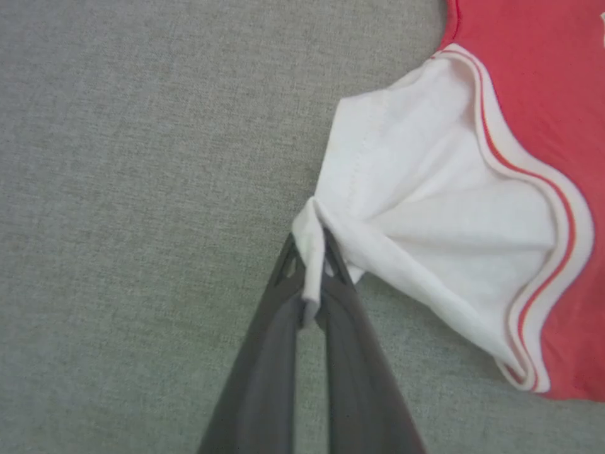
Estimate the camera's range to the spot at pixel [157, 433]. 10.9 cm.
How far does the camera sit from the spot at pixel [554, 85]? 14.8 cm.
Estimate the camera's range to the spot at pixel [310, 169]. 13.0 cm.
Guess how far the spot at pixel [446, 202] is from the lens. 11.5 cm.
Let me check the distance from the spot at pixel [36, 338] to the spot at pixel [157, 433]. 5.7 cm.
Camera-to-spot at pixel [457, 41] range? 14.7 cm.
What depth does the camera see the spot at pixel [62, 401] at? 10.9 cm.
